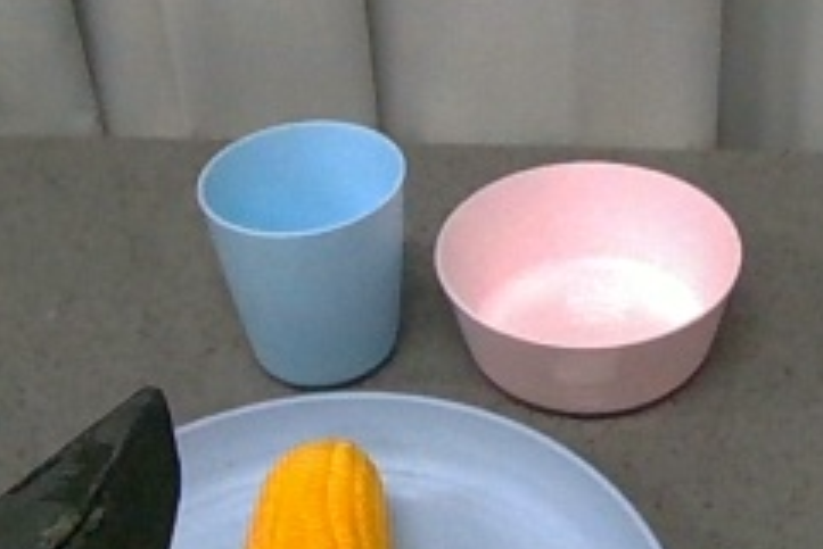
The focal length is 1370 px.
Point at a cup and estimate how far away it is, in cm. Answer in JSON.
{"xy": [302, 202], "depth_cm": 54.6}
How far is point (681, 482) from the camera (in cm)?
48.3
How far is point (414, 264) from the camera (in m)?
0.597
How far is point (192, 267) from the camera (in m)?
0.595
